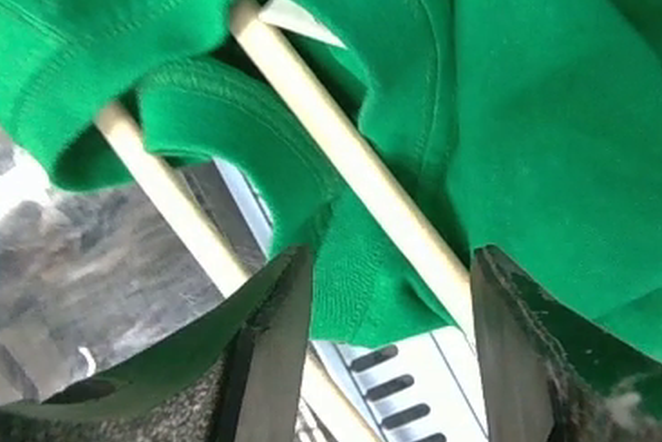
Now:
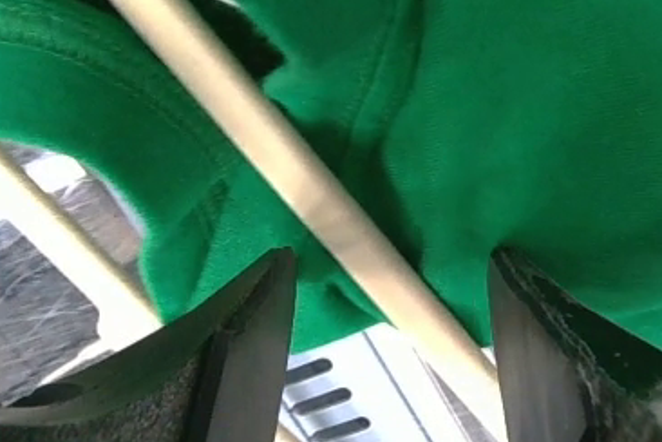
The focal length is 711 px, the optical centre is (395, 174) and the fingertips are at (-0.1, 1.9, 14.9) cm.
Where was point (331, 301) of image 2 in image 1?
[406, 300]
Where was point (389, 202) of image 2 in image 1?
[450, 219]
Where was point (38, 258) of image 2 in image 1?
[197, 281]
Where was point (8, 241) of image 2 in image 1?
[181, 265]
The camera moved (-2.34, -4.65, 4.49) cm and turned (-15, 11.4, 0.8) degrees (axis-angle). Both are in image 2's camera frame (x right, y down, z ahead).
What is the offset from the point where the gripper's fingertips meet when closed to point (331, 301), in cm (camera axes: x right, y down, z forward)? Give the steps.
In image 1: (406, 300)
Lens distortion: small
Without the rotation = (406, 300) rotated by (15, -11.4, -0.8) degrees = (263, 113)
Shift in y = 113 − 301 = -188 px
Pixels from centre = 113 − 174 = -61 px
Depth = (focal length × move down − pixels from centre × move ahead) ÷ shift = (711 × (-4.65) − (-61) × 4.49) ÷ (-188) = (-3306.15 − (-273.89)) ÷ (-188) = -3032.26 ÷ (-188) = 16.1 cm
Right of the camera = (x − centre x) × depth ÷ focal length = (331 − 395) × 16.1 ÷ 711 = -1.4 cm
Down from the camera = (y − centre y) × depth ÷ focal length = (301 − 174) × 16.1 ÷ 711 = 2.9 cm
From the fingertips = (right, down, depth) − fingertips = (-1.4, 2.9, 16.1) − (-0.1, 1.9, 14.9) = (-1.3, 1.0, 1.2) cm
Would the fingertips close on that exact spot? maybe
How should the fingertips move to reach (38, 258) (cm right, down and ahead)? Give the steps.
In image 1: (197, 281)
Lens distortion: small
Without the rotation = (197, 281) rotated by (15, -11.4, -0.8) degrees = (35, 98)
Shift in y = 98 − 258 = -160 px
Pixels from centre = 98 − 174 = -76 px
Depth = (focal length × move down − pixels from centre × move ahead) ÷ shift = (711 × (-4.65) − (-76) × 4.49) ÷ (-160) = (-3306.15 − (-341.24)) ÷ (-160) = -2964.91 ÷ (-160) = 18.5 cm
Right of the camera = (x − centre x) × depth ÷ focal length = (38 − 395) × 18.5 ÷ 711 = -9.3 cm
Down from the camera = (y − centre y) × depth ÷ focal length = (258 − 174) × 18.5 ÷ 711 = 2.2 cm
From the fingertips = (right, down, depth) − fingertips = (-9.3, 2.2, 18.5) − (-0.1, 1.9, 14.9) = (-9.2, 0.3, 3.6) cm
Would the fingertips close on that exact spot? no
